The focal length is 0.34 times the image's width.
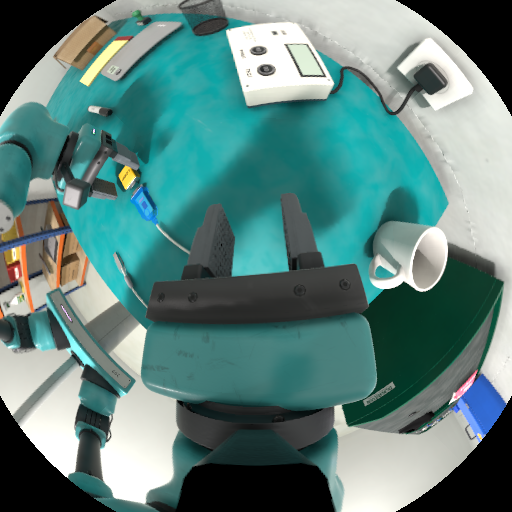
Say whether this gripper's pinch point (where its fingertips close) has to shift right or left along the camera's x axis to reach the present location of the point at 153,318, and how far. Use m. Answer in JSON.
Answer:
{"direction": "left", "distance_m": 0.045}

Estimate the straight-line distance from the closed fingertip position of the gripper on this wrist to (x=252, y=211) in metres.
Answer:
0.11

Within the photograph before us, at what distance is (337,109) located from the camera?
0.593ft

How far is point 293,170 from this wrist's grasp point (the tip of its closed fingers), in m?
0.13

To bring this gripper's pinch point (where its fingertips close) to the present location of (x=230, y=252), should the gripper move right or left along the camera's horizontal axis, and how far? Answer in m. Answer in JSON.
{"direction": "left", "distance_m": 0.018}

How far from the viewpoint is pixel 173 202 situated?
0.789 feet

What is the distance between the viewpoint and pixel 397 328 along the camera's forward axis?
1.006 ft

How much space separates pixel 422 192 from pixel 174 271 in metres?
0.45

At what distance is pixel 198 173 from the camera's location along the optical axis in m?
0.23

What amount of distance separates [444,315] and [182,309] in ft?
1.56

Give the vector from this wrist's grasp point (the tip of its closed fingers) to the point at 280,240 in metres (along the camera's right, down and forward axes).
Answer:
(0.035, 0.007, 0.113)

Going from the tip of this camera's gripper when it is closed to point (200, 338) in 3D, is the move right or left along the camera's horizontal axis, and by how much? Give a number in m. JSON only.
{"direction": "left", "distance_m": 0.020}

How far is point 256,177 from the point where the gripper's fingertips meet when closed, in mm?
122

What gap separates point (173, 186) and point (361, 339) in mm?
281

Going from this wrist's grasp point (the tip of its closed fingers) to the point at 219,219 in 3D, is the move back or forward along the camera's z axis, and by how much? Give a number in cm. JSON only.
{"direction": "back", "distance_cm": 2.0}

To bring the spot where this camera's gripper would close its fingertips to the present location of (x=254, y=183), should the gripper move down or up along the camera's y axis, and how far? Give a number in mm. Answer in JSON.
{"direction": "up", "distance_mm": 70}

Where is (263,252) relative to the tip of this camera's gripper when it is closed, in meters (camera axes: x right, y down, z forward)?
(0.011, 0.023, 0.120)

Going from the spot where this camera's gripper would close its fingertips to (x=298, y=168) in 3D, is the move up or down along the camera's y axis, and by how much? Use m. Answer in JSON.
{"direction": "up", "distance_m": 0.091}

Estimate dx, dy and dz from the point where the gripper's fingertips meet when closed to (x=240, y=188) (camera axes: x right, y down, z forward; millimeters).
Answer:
(-21, -64, 100)

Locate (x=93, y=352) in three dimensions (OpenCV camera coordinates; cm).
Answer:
(-56.7, 33.7, 35.6)
